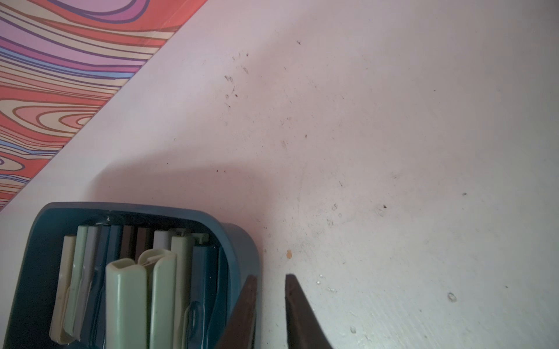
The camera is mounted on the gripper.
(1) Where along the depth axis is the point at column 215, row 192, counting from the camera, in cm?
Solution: 24.1 centimeters.
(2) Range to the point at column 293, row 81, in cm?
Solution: 22.6 centimeters.
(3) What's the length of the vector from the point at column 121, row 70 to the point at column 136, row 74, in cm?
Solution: 4.1 centimeters.
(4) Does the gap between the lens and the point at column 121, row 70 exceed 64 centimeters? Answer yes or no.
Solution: No.
